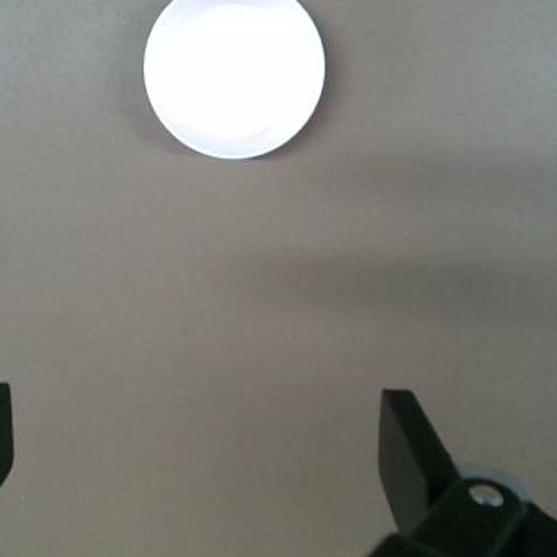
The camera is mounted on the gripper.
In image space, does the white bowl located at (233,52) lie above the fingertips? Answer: yes
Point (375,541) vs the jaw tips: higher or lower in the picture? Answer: lower
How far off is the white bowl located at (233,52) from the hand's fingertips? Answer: approx. 33.1 cm
